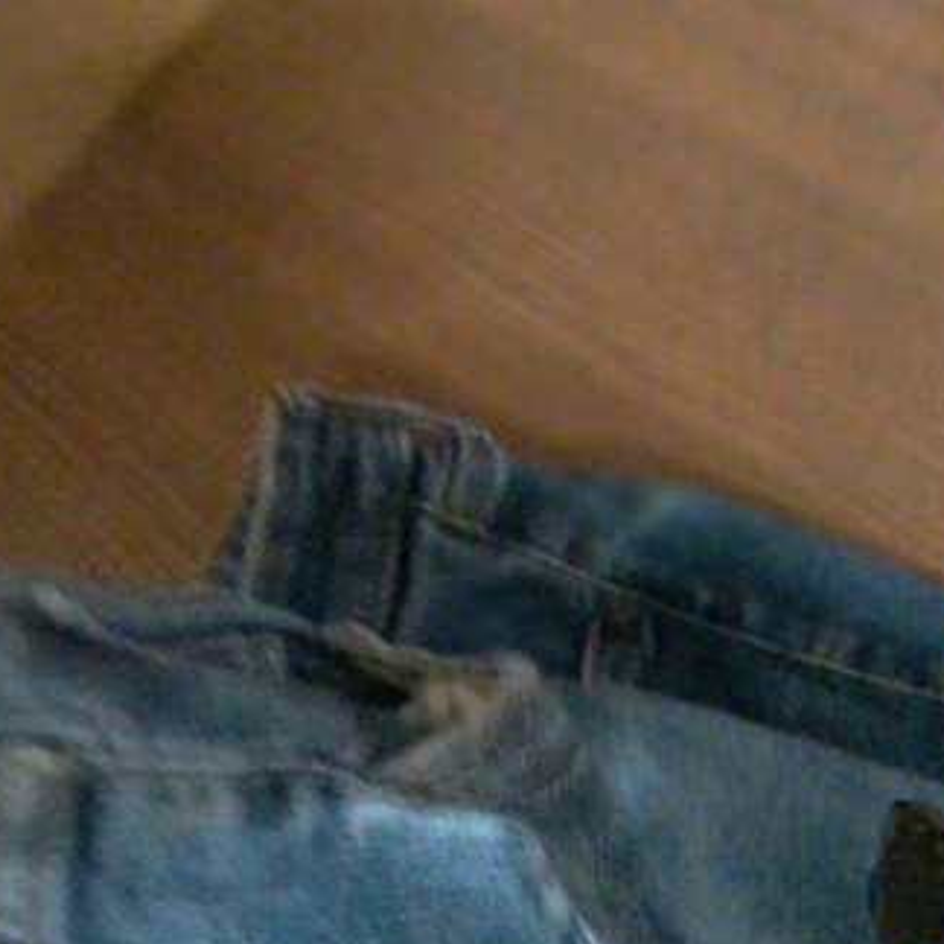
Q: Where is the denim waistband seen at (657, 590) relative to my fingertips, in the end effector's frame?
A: 65 mm right, then 64 mm down, then 164 mm forward
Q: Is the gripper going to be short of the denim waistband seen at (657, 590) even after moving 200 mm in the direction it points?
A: no
